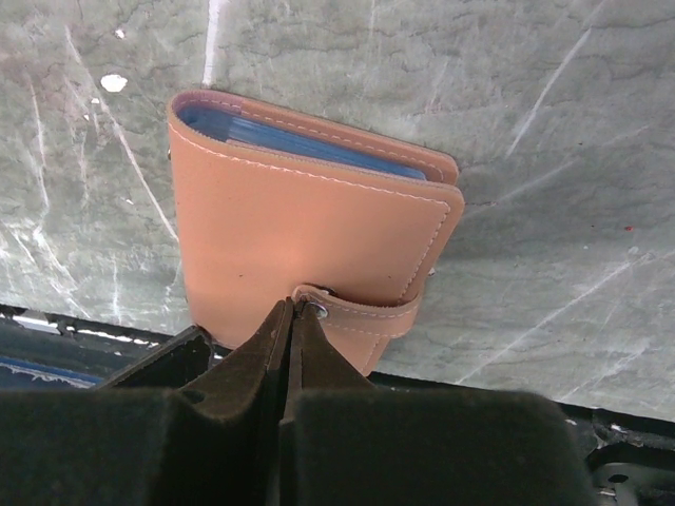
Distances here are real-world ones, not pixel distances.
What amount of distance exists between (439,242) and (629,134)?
0.048m

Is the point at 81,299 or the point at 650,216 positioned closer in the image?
the point at 650,216

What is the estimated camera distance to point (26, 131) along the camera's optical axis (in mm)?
141

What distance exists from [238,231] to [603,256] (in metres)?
0.103

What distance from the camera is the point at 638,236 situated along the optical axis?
125 millimetres

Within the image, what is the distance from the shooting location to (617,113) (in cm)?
10.2

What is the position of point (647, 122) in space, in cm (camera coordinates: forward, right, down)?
(10.3, 6.7, -2.8)

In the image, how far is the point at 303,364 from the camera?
0.293ft

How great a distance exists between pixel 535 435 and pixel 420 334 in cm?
15.0

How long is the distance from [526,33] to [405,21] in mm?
24

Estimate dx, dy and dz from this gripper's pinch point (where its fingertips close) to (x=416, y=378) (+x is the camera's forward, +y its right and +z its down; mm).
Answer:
(58, 49, 38)

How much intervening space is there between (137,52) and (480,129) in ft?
0.288

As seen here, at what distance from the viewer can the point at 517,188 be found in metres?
0.121

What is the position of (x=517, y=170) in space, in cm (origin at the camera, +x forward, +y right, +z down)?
(11.7, 4.5, -2.1)

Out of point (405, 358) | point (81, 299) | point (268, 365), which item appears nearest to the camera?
point (268, 365)

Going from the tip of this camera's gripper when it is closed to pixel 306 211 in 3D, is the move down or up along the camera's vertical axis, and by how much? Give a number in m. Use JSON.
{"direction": "up", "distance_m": 0.029}

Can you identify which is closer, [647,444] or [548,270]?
[548,270]

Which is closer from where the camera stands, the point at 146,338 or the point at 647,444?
the point at 647,444

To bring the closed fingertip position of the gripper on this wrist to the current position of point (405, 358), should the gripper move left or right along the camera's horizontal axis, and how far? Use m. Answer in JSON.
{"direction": "right", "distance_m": 0.042}

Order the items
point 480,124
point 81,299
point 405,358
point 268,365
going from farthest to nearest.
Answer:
1. point 81,299
2. point 405,358
3. point 480,124
4. point 268,365

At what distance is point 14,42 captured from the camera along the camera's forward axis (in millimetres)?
118

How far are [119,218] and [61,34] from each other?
2.68 inches

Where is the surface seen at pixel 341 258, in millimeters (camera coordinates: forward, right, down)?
(132, 1, 2)

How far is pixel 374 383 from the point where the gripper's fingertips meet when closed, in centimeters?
8.5

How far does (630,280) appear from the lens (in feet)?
0.450

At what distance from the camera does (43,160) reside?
15.0 centimetres

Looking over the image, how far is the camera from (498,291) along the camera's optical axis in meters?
0.152
